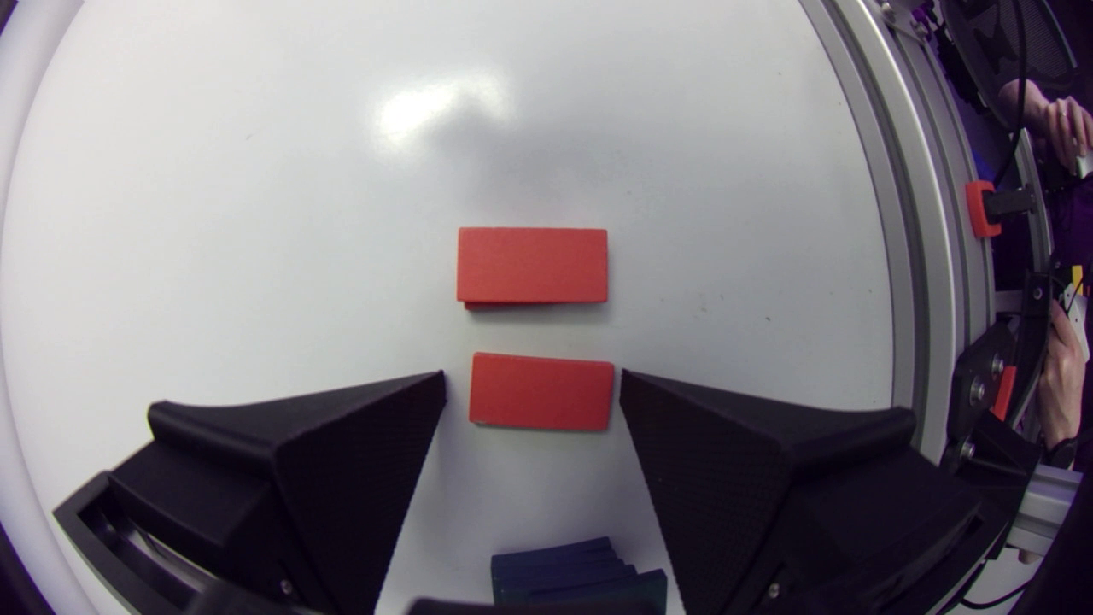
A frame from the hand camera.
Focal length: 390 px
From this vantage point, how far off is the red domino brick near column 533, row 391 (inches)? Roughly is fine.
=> 4 inches
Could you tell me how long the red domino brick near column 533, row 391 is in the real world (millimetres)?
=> 42 millimetres
